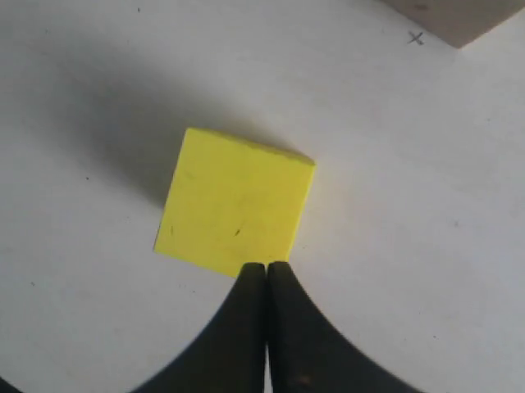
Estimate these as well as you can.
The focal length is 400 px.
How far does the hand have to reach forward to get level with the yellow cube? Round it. 0.06m
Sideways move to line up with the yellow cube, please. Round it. left by 0.01m
